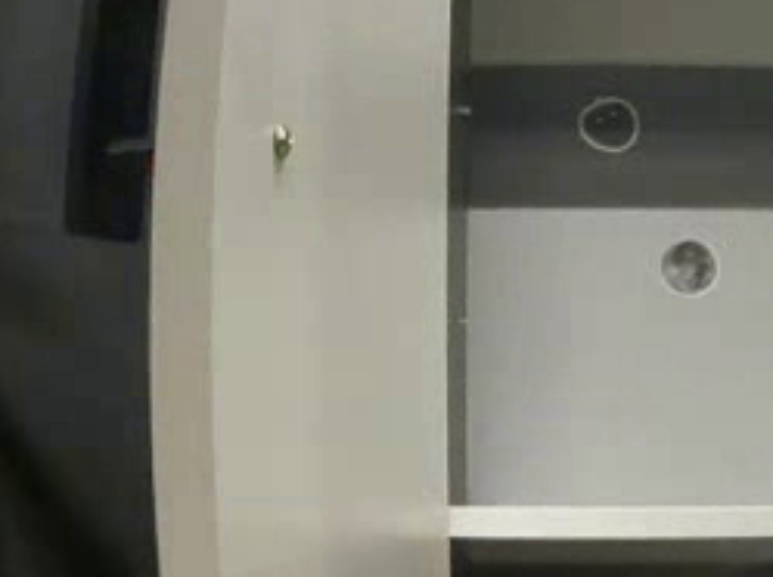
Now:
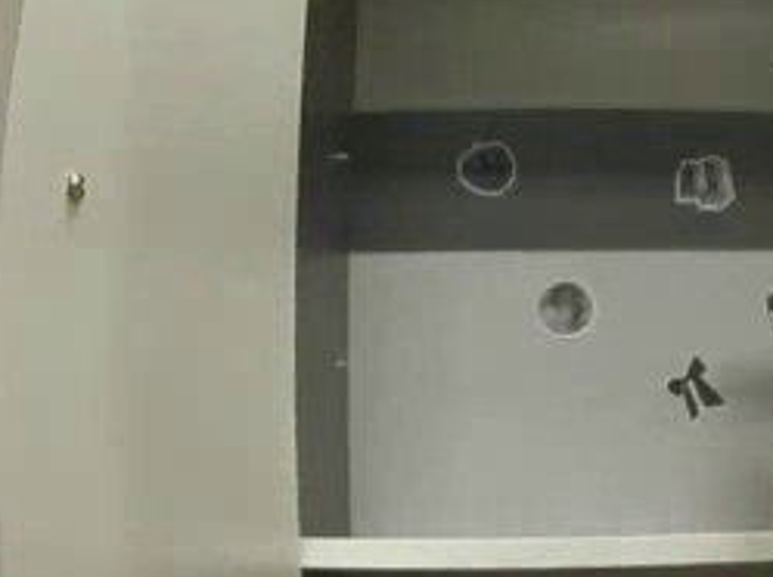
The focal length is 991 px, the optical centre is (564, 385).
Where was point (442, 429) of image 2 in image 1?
[563, 391]
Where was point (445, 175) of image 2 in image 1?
[566, 130]
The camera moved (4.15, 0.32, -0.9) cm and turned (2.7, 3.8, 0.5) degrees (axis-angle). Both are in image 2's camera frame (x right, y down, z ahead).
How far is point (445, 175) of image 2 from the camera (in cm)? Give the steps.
Match in image 1: (566, 130)
Lens distortion: too large to triangulate
Depth ≈ 70.5 cm
